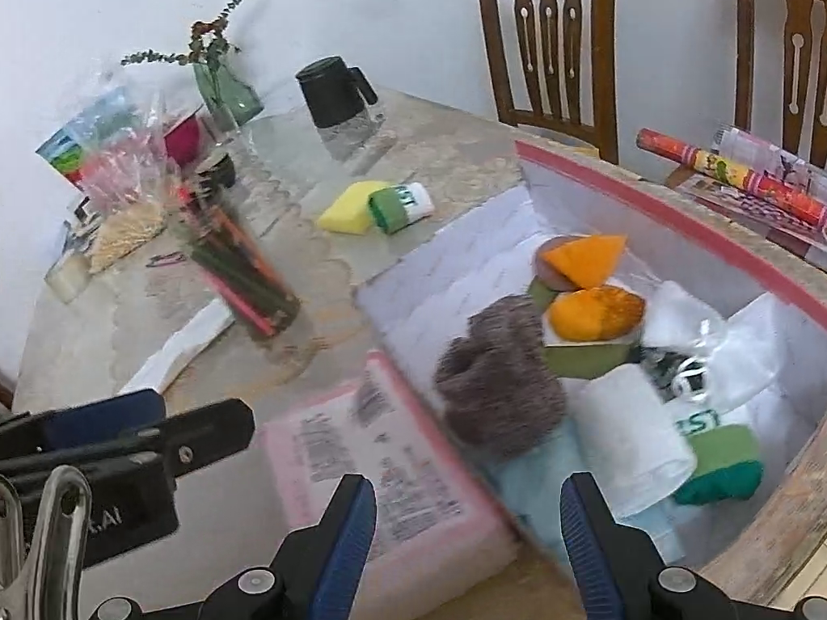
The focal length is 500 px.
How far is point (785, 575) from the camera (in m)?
0.20
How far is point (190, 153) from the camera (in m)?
0.89
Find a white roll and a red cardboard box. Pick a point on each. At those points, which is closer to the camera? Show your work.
White roll: at (632, 438), depth ≈ 22.0 cm
Red cardboard box: at (632, 218), depth ≈ 28.7 cm
Depths: 22.0 < 28.7
Closer: white roll
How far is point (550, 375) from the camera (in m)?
0.25
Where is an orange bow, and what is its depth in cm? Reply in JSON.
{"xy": [590, 277], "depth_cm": 30.9}
